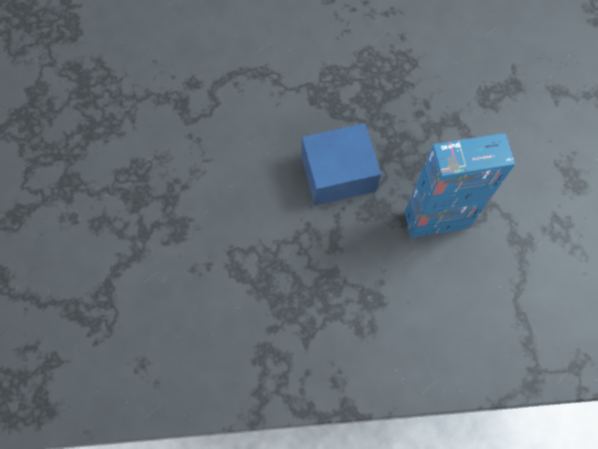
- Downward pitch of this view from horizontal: 70°
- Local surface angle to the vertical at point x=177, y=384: 90°
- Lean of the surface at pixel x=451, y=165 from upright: 90°
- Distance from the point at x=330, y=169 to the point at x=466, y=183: 0.182 metres
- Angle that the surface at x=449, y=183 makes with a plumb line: 0°
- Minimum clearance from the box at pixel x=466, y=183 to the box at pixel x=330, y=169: 0.045 metres
